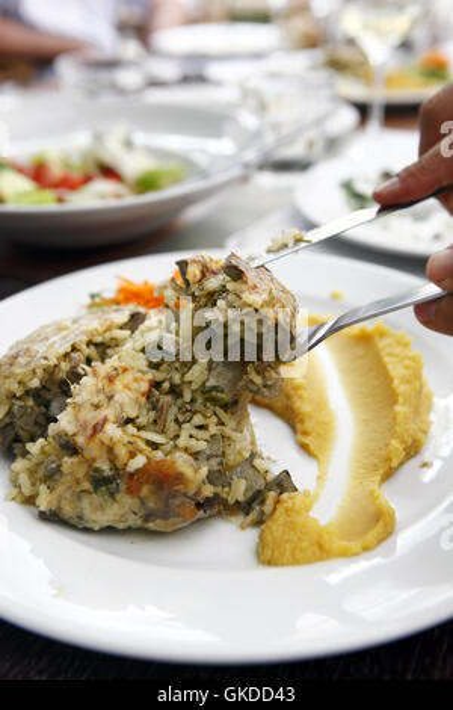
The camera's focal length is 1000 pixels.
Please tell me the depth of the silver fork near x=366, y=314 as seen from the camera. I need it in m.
0.567 meters from the camera.
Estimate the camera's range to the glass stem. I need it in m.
That's 1.026 meters.
